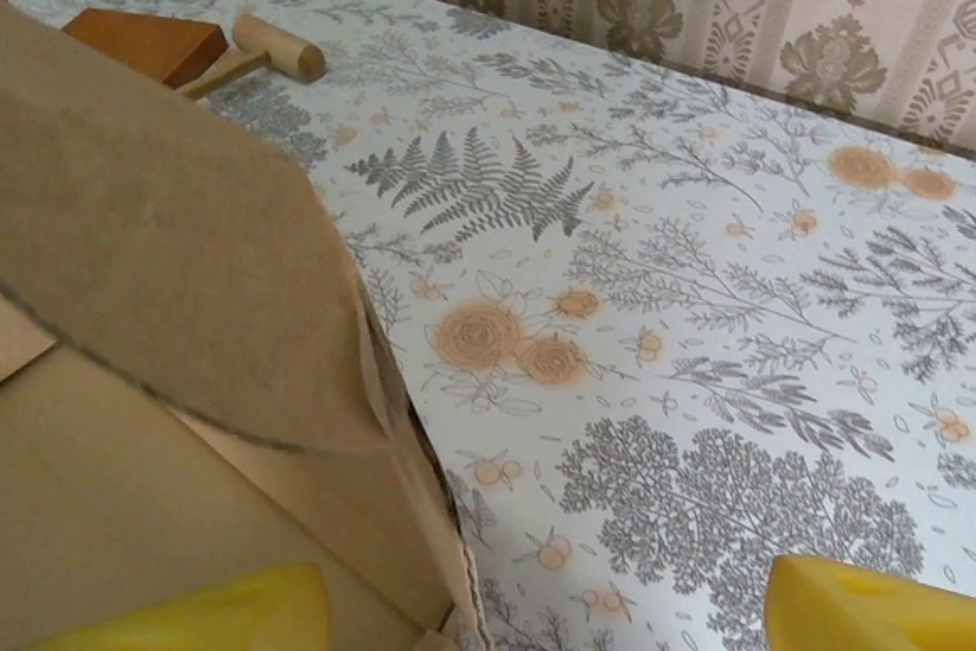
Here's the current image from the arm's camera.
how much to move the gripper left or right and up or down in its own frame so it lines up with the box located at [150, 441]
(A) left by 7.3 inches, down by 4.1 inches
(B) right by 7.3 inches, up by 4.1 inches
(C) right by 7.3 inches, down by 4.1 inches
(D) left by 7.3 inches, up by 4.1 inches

A

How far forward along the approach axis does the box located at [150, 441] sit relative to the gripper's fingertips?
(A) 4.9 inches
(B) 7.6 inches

B

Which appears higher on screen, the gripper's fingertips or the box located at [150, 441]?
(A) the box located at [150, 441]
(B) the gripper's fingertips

A

